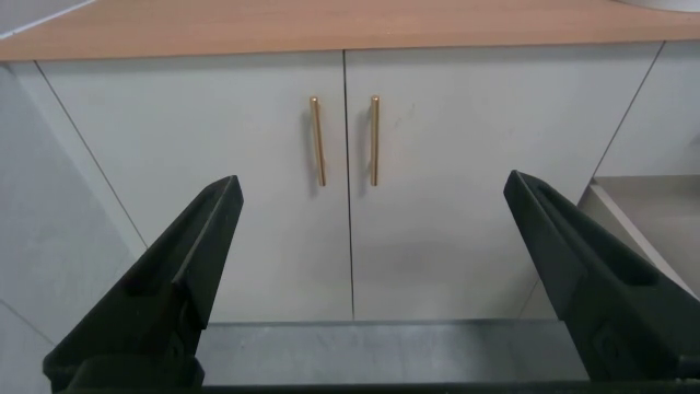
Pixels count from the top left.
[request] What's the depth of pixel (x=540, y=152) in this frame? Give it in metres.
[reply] 0.482 m.
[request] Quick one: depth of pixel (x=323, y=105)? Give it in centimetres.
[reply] 42.9 cm.
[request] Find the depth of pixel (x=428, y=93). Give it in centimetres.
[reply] 42.1 cm.
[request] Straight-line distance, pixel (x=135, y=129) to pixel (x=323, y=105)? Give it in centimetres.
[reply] 24.1 cm.
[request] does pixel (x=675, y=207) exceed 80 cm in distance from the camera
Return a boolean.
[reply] False
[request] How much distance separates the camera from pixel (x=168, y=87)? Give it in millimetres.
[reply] 414 mm.
